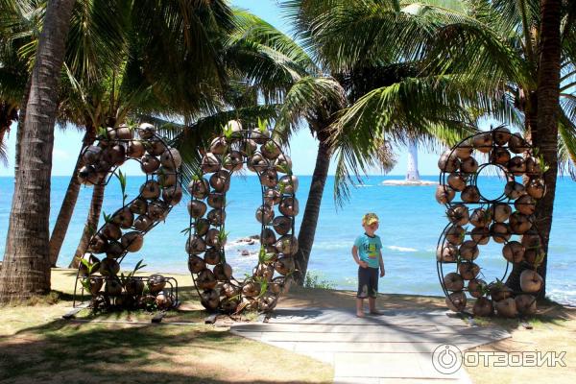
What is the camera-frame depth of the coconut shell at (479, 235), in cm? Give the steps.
Edges: (470, 235), (489, 235)
True size parallel to the image plane: about 25.9 cm
Size in the image = 489 - 470 = 19 px
Focal length: about 590 px
Distance from the camera = focal length * true size / size in the image = 590 * 25.9 / 19 = 804.3 cm
